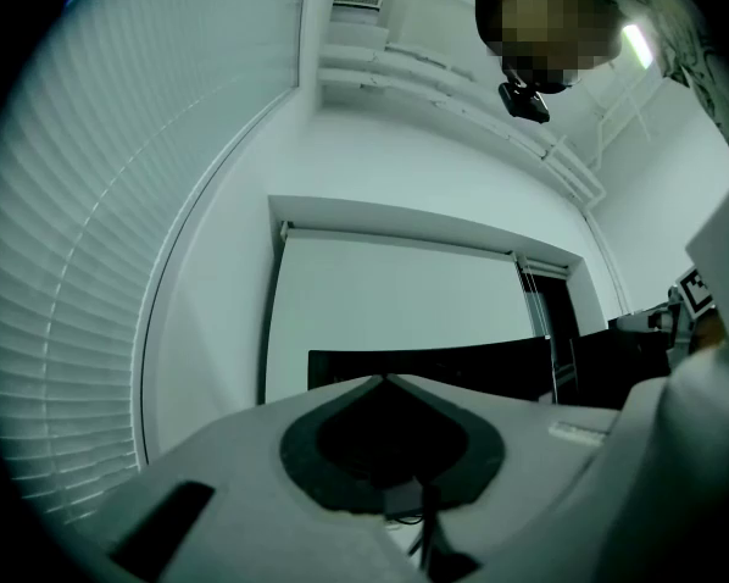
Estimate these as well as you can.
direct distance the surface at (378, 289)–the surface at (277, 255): 49 cm
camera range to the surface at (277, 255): 80 cm
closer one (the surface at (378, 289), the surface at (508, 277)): The surface at (378, 289)
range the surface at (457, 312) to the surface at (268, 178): 94 cm
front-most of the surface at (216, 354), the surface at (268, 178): The surface at (216, 354)
